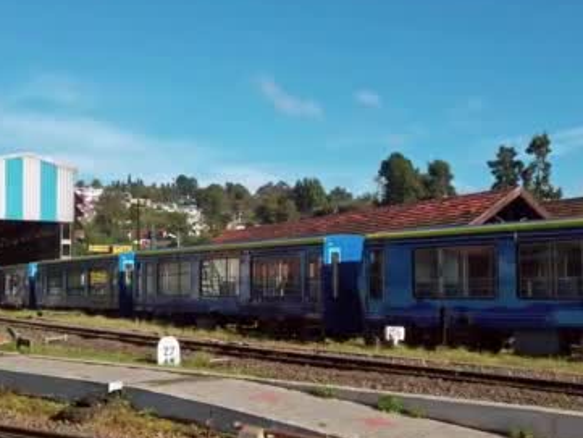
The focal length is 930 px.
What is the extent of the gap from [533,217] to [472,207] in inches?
106

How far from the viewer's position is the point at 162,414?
39.7 ft

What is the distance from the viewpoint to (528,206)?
3259 cm

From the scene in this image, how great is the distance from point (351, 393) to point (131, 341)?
1224 centimetres

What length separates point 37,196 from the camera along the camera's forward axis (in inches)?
2250

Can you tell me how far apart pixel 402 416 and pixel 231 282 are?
54.9 feet

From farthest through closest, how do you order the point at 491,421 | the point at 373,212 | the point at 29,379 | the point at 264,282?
the point at 373,212 → the point at 264,282 → the point at 29,379 → the point at 491,421

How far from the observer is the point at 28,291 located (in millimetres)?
48238

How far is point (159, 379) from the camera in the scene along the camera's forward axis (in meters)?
13.9

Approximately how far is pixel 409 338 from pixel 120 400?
10.6m

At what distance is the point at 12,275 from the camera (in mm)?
52026

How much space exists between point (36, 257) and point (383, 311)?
46.8 metres

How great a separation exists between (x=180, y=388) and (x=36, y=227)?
173ft

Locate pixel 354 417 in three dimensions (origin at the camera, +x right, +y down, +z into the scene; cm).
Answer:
(73, 231, 1093)

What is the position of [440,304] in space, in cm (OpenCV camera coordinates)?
(328, 189, 2091)

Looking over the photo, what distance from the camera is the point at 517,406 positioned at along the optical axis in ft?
33.7

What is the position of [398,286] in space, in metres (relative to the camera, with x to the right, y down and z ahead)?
(2.46, 1.57, 21.80)

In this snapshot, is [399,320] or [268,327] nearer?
[399,320]

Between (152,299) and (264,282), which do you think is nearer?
(264,282)

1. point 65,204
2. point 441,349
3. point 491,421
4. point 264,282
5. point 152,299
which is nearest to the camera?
point 491,421

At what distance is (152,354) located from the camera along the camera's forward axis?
1985 centimetres

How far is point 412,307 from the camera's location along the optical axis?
70.6 feet

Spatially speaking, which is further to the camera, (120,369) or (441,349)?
(441,349)
